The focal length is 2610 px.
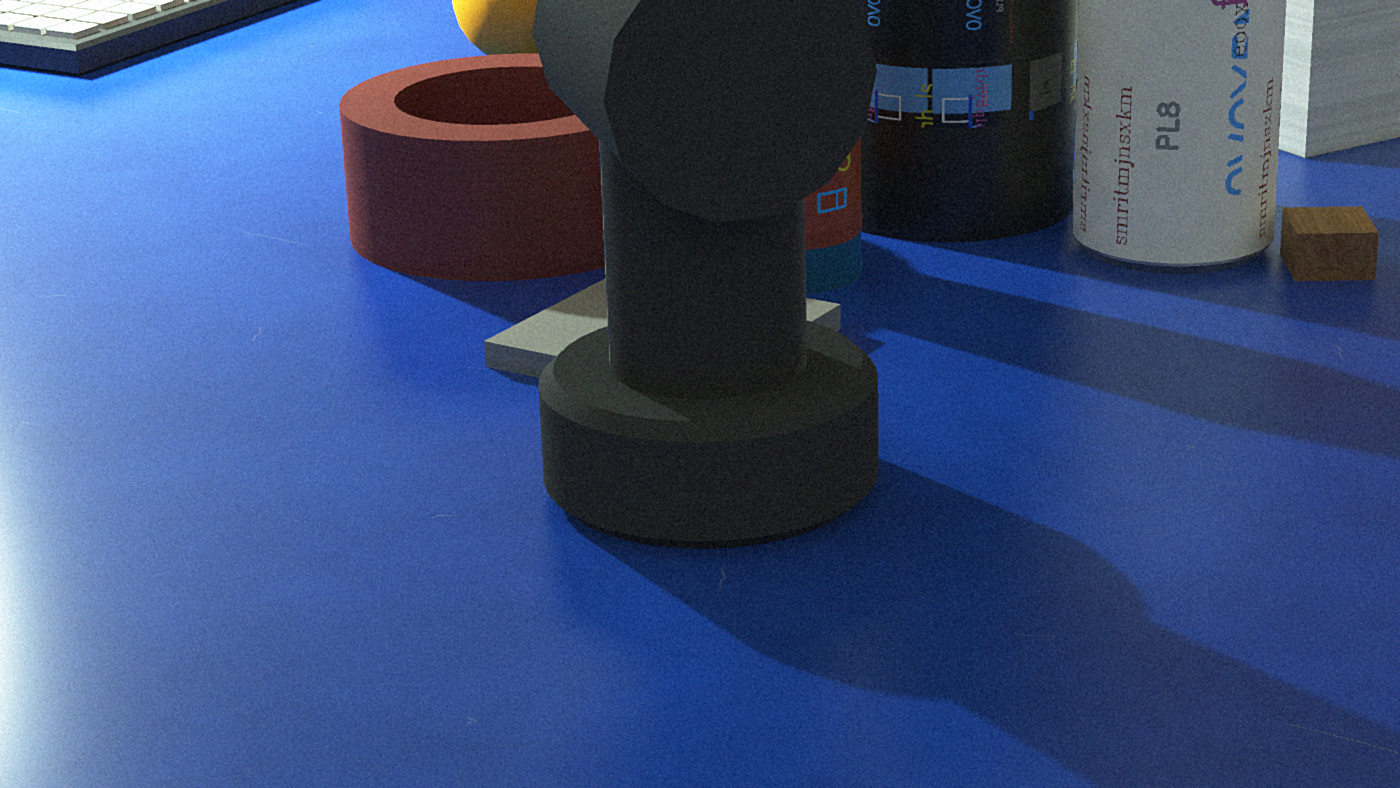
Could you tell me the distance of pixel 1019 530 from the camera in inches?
26.32

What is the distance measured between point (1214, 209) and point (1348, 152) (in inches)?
6.12

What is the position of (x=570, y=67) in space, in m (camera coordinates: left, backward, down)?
(0.032, -0.645, -0.081)

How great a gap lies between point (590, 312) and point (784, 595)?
192 mm

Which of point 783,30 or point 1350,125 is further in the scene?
point 1350,125

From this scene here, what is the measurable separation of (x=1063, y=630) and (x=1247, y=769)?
73 mm

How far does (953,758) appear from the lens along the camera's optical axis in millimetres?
561

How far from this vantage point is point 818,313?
800 mm

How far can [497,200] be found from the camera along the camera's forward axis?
0.851 m

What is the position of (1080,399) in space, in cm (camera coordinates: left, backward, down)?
(-10.9, -75.0, 0.2)

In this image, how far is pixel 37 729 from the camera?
585 millimetres

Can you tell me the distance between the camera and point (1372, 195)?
920 mm

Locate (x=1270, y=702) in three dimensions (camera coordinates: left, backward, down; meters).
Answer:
(-0.127, -0.580, 0.068)

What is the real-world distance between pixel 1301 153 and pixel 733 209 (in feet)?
1.291

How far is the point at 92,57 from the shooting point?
1.131 meters

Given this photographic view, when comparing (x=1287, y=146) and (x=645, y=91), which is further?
(x=1287, y=146)

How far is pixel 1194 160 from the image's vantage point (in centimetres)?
83.0

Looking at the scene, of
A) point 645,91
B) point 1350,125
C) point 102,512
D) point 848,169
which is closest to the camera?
point 645,91

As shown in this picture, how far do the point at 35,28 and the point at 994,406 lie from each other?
1.866 ft

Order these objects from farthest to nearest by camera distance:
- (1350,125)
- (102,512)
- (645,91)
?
(1350,125) > (102,512) > (645,91)

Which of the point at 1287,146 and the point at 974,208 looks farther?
the point at 1287,146

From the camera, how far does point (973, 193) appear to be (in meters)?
0.879

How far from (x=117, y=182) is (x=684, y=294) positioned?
393 millimetres
